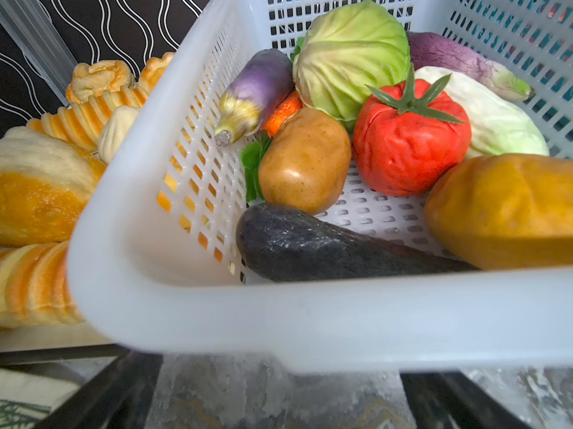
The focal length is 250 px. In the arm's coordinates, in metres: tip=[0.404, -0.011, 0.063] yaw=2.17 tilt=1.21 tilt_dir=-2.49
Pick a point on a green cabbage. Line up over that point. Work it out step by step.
Green cabbage: at (353, 54)
Spot straight below the gripper: (289, 382)
Error right in the image ≈ 0.065 m
Error up in the image ≈ 0.192 m
Image right, in the arm's axes = (cos(yaw), sin(yaw)) = (cos(2.17), sin(2.17)) = (-0.564, 0.826)
Image up, in the arm's axes = (-sin(yaw), cos(yaw)) = (-0.826, -0.564)
Move = error right · image right + error up · image up = 0.065 · (-0.564, 0.826) + 0.192 · (-0.826, -0.564) = (-0.195, -0.055) m
Goal = tip + move = (0.404, -0.011) + (-0.195, -0.055) = (0.209, -0.066) m
Distance to move = √((-0.195)² + (-0.055)²) = 0.203 m
Lined up already (within 0.02 m)? 0.203 ≥ 0.02, so no
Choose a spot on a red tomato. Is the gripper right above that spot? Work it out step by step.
Red tomato: at (408, 147)
Spot straight below the gripper: (289, 382)
Error right in the image ≈ 0.084 m
Error up in the image ≈ 0.107 m
Image right, in the arm's axes = (cos(yaw), sin(yaw)) = (cos(2.17), sin(2.17)) = (-0.564, 0.826)
Image up, in the arm's axes = (-sin(yaw), cos(yaw)) = (-0.826, -0.564)
Move = error right · image right + error up · image up = 0.084 · (-0.564, 0.826) + 0.107 · (-0.826, -0.564) = (-0.136, 0.009) m
Goal = tip + move = (0.404, -0.011) + (-0.136, 0.009) = (0.268, -0.002) m
Distance to move = √((-0.136)² + 0.009²) = 0.136 m
Lined up (within 0.02 m)? 0.136 ≥ 0.02, so no
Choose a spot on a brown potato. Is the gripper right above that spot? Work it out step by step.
Brown potato: at (303, 167)
Spot straight below the gripper: (289, 382)
Error right in the image ≈ 0.017 m
Error up in the image ≈ 0.097 m
Image right, in the arm's axes = (cos(yaw), sin(yaw)) = (cos(2.17), sin(2.17)) = (-0.564, 0.826)
Image up, in the arm's axes = (-sin(yaw), cos(yaw)) = (-0.826, -0.564)
Move = error right · image right + error up · image up = 0.017 · (-0.564, 0.826) + 0.097 · (-0.826, -0.564) = (-0.090, -0.041) m
Goal = tip + move = (0.404, -0.011) + (-0.090, -0.041) = (0.314, -0.052) m
Distance to move = √((-0.090)² + (-0.041)²) = 0.099 m
Lined up (within 0.02 m)? 0.099 ≥ 0.02, so no
